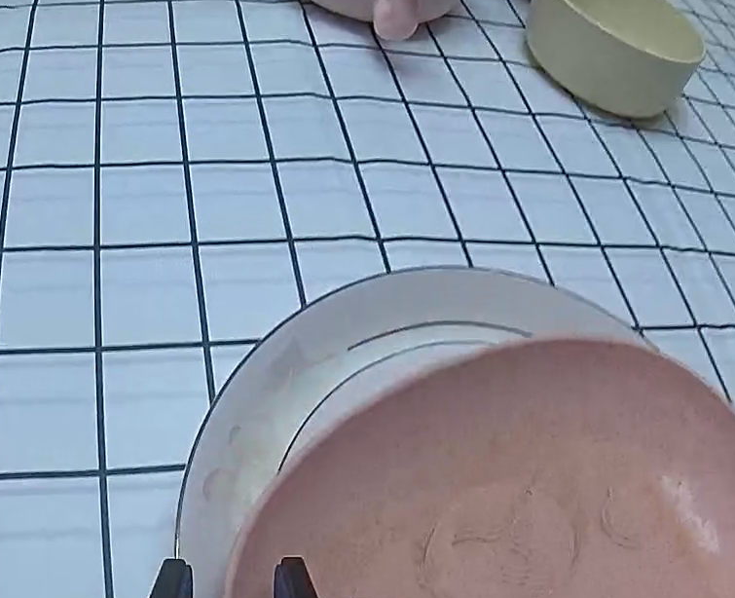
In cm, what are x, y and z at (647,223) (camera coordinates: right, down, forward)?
(15.0, -4.3, 36.8)

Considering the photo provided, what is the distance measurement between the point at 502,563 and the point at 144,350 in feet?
0.463

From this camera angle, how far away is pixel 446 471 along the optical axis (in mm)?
198

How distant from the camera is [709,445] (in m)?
0.212

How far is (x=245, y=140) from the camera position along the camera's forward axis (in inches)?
12.84

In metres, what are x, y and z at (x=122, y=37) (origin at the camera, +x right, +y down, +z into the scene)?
(-0.124, -0.143, 0.357)

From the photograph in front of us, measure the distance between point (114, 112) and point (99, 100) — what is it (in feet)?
0.040

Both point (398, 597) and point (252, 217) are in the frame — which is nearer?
point (398, 597)

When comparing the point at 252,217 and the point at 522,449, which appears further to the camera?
the point at 252,217

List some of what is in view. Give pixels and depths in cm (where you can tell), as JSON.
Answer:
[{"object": "white plate", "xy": [291, 377]}, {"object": "checked tablecloth", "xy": [46, 192], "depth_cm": 28.1}]

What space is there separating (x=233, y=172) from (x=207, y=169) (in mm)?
11

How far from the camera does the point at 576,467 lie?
0.702 ft

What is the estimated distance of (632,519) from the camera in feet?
0.686

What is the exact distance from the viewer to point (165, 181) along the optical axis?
0.983 ft

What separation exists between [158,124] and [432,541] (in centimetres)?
22.5

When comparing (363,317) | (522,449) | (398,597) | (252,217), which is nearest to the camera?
(398,597)

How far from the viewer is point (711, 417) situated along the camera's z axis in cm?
21.3

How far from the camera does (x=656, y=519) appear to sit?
0.208 metres
